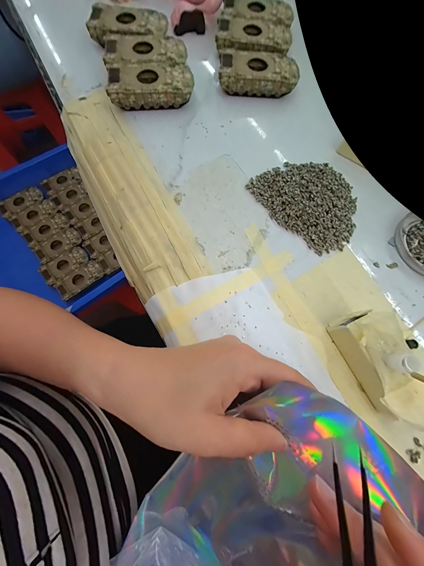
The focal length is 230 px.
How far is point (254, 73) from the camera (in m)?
0.277
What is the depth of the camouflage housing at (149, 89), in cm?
27.6
